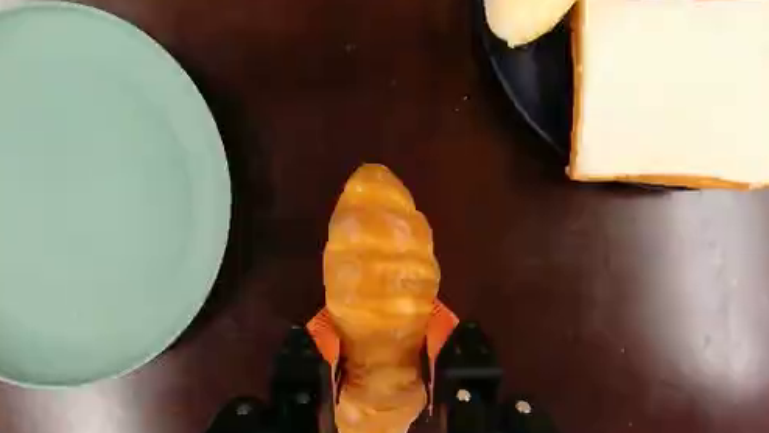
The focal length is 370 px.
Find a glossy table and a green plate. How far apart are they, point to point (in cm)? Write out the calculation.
Glossy table: at (321, 59), depth ≈ 25.0 cm
Green plate: at (56, 197), depth ≈ 25.6 cm
Gap in the image plane ≈ 20.6 cm
Depth gap = 25.6 - 25.0 = 0.6 cm
Distance = √(gap in the image plane² + depth gap²) = √(20.6² + 0.6²) = 20.6 cm
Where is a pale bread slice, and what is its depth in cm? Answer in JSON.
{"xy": [681, 88], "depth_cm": 20.6}
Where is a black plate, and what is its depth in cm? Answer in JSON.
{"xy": [537, 103], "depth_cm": 23.8}
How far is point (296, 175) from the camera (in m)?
0.255
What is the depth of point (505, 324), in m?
0.258
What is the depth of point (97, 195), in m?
0.255
